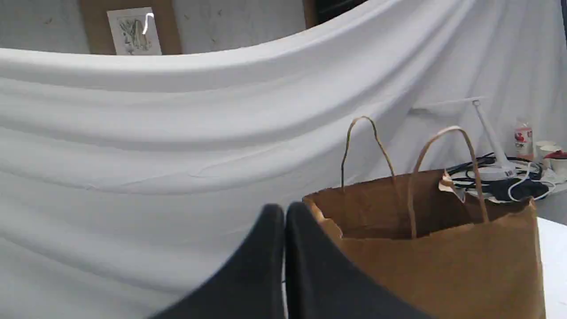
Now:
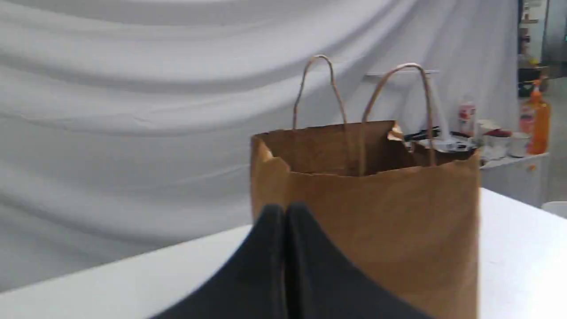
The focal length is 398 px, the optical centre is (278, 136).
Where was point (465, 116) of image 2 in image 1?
[522, 139]
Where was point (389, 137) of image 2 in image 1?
[440, 187]
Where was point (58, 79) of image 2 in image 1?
[121, 146]
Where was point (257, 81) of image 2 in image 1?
[301, 128]
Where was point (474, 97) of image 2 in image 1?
[529, 118]
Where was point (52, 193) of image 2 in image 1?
[119, 252]
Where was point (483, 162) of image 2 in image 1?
[547, 187]
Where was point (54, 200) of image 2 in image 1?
[122, 259]
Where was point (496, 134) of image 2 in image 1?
[558, 157]
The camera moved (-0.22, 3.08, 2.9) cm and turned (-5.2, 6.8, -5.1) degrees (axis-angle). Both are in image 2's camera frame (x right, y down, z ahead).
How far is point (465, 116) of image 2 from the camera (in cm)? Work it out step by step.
Same point in image 1: (522, 139)
Lens distortion: small
Without the rotation = (522, 139) rotated by (5.2, -6.8, 5.1) degrees = (462, 122)
Parallax in y = 122 - 116 = 6 px, too small to triangulate
Estimated depth ≈ 198.2 cm
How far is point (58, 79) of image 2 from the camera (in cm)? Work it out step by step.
Same point in image 1: (121, 146)
Lens distortion: small
Without the rotation = (121, 146) rotated by (5.2, -6.8, 5.1) degrees = (64, 92)
Parallax in y = 92 - 79 = 13 px
Pixels from centre = 92 - 136 = -44 px
Depth = (focal length * move down - pixels from centre * move ahead) / parallax = (398 * 3.08 - (-44) * 2.9) / 13 = (1225.84 - (-127.6)) / 13 = 1353.44 / 13 = 104.1 cm
